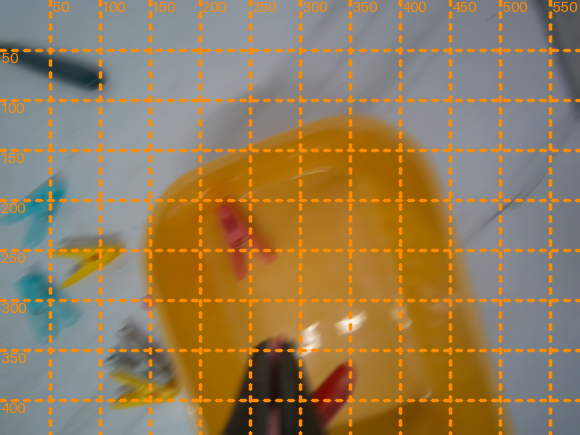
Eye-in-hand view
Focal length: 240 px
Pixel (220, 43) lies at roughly 0.19 m from the camera.
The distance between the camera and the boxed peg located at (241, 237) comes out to 0.19 m.
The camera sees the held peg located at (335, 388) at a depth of 0.09 m.
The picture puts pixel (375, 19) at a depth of 0.18 m.
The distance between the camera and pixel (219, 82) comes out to 0.19 m.
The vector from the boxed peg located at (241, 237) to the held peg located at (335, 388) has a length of 0.12 m.
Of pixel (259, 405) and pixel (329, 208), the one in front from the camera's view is pixel (259, 405).
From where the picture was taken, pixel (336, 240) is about 0.19 m away.
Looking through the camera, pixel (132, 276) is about 0.20 m away.
